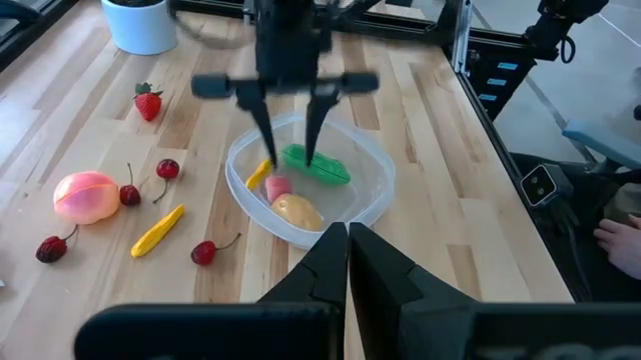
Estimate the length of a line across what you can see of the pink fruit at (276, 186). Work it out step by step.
Actual span: about 2.8 cm
Edge pixels: (267, 191), (288, 180)
Span in the image = sqrt((288 - 267)^2 + (191 - 180)^2) = 24 px
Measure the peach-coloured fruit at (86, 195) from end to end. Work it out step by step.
Actual span: about 5.2 cm
Edge pixels: (86, 171), (86, 224)
Span in the image = 224 - 171 = 53 px
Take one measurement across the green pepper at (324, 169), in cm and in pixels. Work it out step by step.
Actual span: about 9.0 cm
Edge pixels: (283, 152), (349, 179)
Span in the image = sqrt((349 - 283)^2 + (179 - 152)^2) = 71 px
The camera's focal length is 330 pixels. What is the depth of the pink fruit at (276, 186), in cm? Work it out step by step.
Distance from the camera = focal length * actual span / span in the image = 330 * 2.8 / 24 = 38.5 cm
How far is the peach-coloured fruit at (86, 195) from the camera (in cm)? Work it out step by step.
Distance from the camera = focal length * actual span / span in the image = 330 * 5.2 / 53 = 32.4 cm
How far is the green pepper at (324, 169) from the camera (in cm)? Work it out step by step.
Distance from the camera = focal length * actual span / span in the image = 330 * 9.0 / 71 = 41.8 cm
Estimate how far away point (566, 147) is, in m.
1.903
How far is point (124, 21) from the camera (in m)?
0.485
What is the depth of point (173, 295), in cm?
29.9
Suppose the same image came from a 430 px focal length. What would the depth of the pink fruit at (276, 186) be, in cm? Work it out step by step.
Distance from the camera = focal length * actual span / span in the image = 430 * 2.8 / 24 = 50.2 cm
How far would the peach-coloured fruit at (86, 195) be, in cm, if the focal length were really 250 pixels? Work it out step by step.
Distance from the camera = focal length * actual span / span in the image = 250 * 5.2 / 53 = 24.5 cm
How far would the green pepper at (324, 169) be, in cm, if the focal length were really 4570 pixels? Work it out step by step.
Distance from the camera = focal length * actual span / span in the image = 4570 * 9.0 / 71 = 579.3 cm
